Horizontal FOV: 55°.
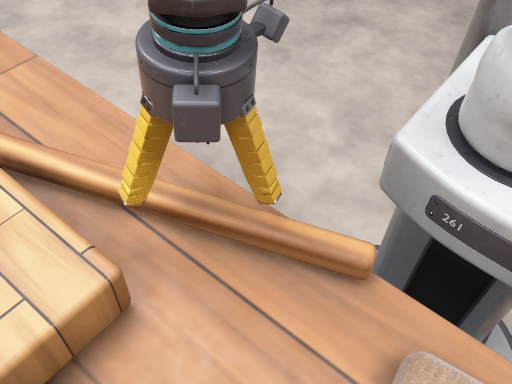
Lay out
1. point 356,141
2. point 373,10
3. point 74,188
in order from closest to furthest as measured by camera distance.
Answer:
point 74,188 < point 356,141 < point 373,10

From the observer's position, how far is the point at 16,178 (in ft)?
1.709

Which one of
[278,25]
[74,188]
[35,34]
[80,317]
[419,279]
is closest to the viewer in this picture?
[80,317]

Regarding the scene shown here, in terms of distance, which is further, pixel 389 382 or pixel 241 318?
pixel 241 318

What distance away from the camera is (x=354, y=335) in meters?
0.420

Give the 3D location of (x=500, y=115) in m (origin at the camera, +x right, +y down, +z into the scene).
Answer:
(0.213, -0.067, 0.428)

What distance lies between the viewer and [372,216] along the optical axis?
158.6cm

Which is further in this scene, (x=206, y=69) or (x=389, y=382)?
(x=389, y=382)

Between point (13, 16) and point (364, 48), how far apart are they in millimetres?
1621

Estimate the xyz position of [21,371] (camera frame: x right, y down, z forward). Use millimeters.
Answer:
(-166, 127, 347)

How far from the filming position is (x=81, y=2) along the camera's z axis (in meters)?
2.375

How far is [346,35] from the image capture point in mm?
2269

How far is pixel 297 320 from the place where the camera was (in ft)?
1.402

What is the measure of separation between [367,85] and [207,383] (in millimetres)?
1815

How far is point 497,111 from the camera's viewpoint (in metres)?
0.430

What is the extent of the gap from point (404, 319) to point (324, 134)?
1441 millimetres

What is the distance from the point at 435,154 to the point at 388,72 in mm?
1736

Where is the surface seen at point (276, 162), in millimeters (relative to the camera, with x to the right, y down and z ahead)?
(72, -104, 1727)

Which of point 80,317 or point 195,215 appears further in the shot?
point 195,215

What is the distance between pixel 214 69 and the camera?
0.329m

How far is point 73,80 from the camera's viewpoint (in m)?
0.631

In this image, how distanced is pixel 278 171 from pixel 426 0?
4.753 ft

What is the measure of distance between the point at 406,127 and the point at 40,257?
360mm
